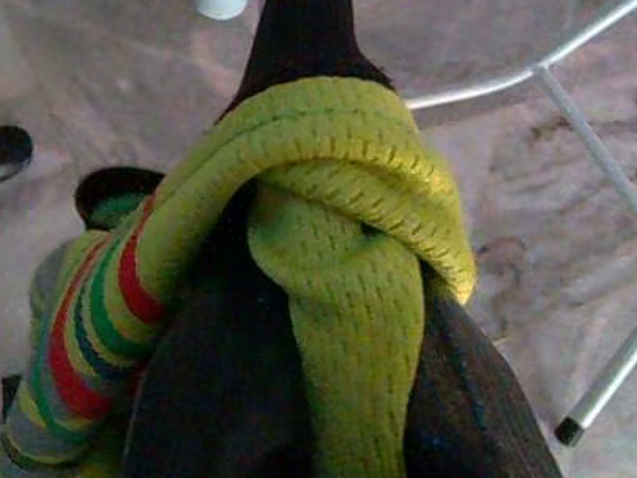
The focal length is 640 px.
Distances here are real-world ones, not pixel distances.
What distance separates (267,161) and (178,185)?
0.041 feet

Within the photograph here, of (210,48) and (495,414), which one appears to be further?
(210,48)

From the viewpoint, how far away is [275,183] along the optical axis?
0.063 m

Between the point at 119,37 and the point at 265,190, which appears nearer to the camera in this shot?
the point at 265,190

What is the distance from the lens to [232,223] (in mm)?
70

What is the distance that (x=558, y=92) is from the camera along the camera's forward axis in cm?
80.7

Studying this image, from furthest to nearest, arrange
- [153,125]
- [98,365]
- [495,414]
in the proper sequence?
[153,125], [98,365], [495,414]

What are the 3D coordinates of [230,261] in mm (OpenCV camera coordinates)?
(-9, 2, 68)

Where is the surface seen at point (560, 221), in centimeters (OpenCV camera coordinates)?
(33.2, -2.6, 91.6)

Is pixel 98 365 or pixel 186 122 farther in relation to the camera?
pixel 186 122

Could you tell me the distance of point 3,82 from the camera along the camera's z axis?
0.760 metres

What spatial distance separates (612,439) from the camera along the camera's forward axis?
84.3 cm

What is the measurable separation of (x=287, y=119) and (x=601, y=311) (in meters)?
0.917

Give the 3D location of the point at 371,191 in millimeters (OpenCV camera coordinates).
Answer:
(5, -5, 61)

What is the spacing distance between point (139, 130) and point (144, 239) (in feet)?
2.498

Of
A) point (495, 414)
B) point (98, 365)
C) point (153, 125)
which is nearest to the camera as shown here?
point (495, 414)

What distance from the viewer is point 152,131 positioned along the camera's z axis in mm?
794

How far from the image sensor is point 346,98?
0.201 ft

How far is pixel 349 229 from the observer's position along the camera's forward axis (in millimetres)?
62

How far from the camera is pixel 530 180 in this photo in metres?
0.922

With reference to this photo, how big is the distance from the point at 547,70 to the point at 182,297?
2.706 feet

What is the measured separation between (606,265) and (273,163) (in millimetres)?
941

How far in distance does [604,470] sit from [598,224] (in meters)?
0.318
